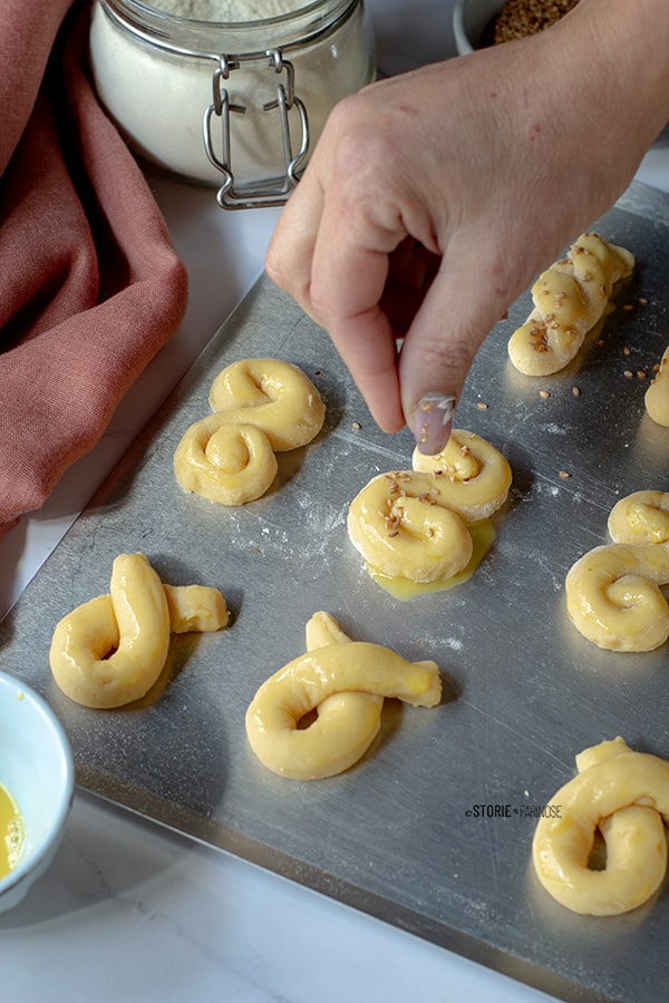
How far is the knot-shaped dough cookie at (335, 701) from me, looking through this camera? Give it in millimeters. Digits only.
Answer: 529
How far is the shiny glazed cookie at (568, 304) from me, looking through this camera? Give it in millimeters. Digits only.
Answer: 629
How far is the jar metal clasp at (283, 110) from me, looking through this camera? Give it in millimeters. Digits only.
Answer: 614
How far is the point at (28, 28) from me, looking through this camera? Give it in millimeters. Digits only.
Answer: 656
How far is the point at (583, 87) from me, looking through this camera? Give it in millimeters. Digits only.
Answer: 476
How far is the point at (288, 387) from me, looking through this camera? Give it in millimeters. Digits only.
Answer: 608
